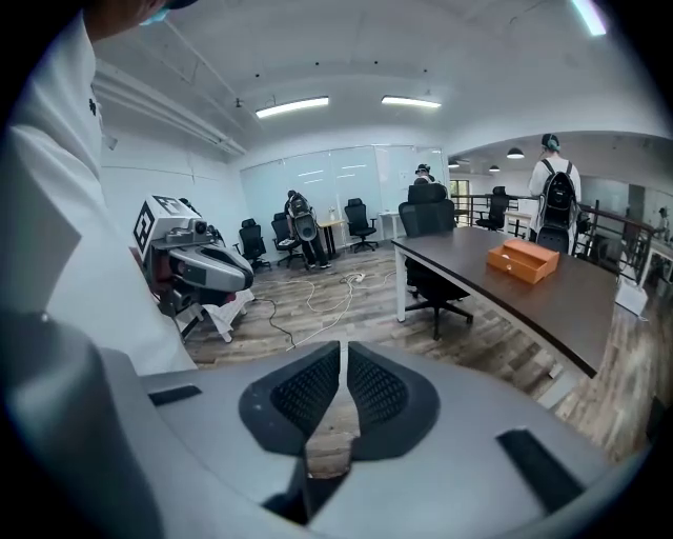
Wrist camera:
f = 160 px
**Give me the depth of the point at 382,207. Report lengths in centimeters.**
That's 377.1 centimeters.

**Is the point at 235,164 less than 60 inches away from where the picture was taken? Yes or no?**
no

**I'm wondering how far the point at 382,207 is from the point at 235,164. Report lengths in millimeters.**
roughly 3772 millimeters

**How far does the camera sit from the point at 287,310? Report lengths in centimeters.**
182.4 centimeters or so.

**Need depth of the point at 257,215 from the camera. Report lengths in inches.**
137.6 inches or so.

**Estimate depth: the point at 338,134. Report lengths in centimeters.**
Close to 308.6 centimeters.

